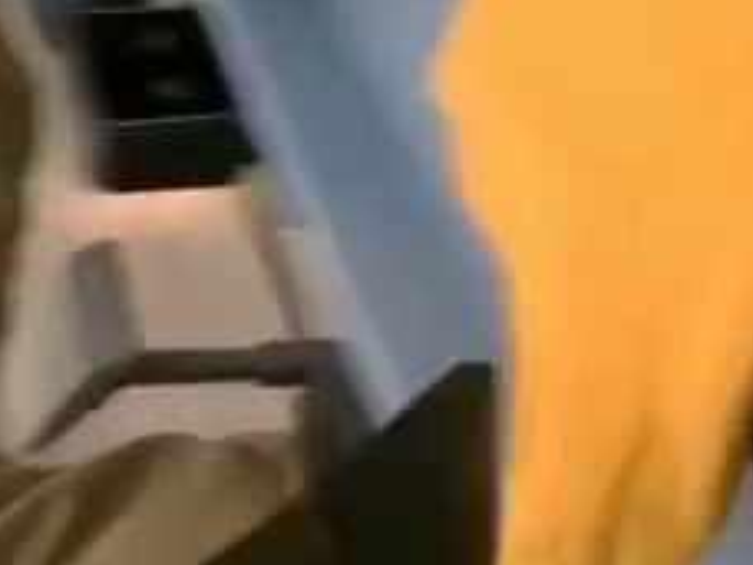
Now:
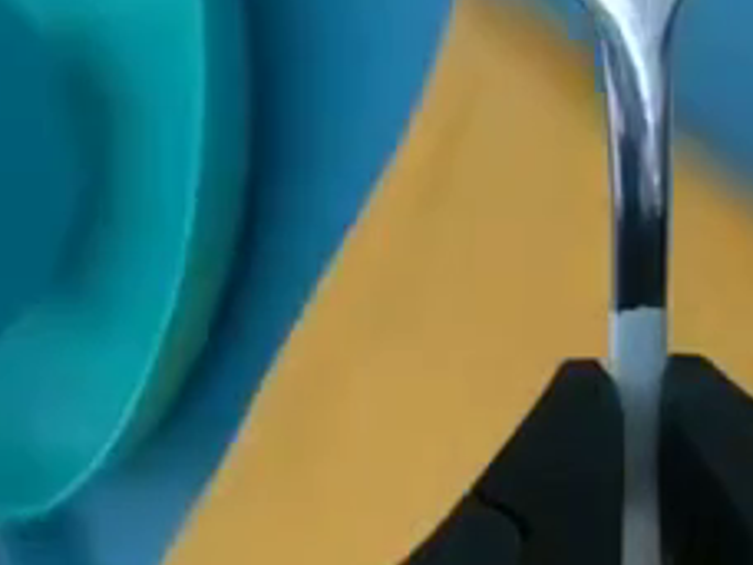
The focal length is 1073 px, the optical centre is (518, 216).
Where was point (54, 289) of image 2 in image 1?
out of view
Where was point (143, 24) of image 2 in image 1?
out of view
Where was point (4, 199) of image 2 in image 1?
out of view
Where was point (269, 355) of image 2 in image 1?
out of view
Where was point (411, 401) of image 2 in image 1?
out of view
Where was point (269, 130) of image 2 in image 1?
out of view
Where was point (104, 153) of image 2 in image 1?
out of view
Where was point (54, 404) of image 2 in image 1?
out of view
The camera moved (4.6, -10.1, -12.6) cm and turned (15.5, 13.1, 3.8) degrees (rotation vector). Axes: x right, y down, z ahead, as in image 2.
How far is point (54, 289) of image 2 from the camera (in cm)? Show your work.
Match in image 1: out of view, so can't triangulate
Depth by eye: about 38.0 cm
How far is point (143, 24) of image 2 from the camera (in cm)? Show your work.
Match in image 1: out of view, so can't triangulate
Depth by eye: about 34.8 cm
